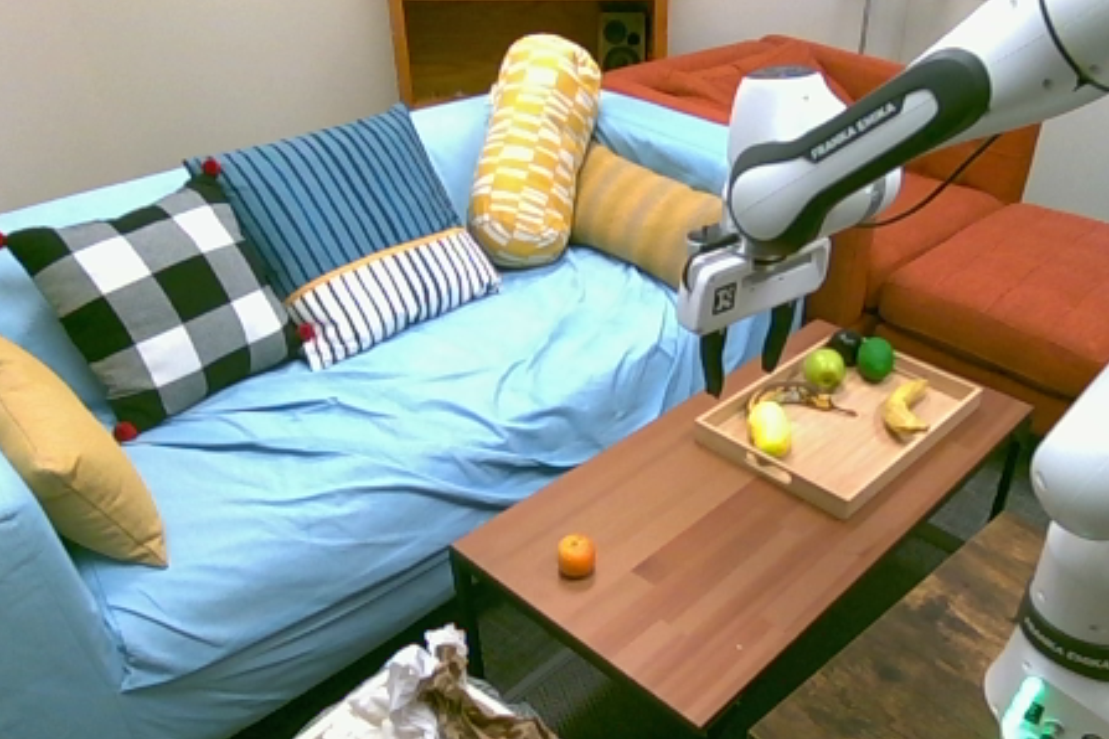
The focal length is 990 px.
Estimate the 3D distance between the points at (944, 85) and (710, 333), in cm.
38.5
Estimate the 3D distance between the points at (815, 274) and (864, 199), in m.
0.211
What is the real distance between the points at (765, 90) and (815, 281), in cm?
25.5
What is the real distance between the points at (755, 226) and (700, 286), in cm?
13.7
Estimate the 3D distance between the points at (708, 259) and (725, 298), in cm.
4.9
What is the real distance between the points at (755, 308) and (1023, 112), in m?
0.376
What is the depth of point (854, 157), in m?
0.798
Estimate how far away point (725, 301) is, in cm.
102.9
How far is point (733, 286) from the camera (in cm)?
103.0
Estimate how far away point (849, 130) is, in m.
0.792
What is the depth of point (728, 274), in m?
1.011
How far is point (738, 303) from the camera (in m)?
1.044
